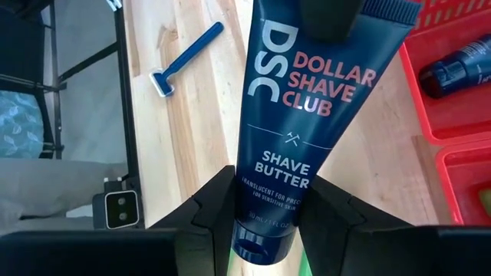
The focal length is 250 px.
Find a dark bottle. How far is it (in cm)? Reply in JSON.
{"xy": [460, 70], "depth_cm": 18.0}
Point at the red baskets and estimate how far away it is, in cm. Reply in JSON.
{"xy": [453, 100], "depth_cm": 19.9}
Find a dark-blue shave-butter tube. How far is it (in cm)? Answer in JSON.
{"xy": [303, 115], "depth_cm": 7.4}
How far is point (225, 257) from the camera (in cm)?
7.9
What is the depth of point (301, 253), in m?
0.241
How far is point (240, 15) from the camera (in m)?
0.299
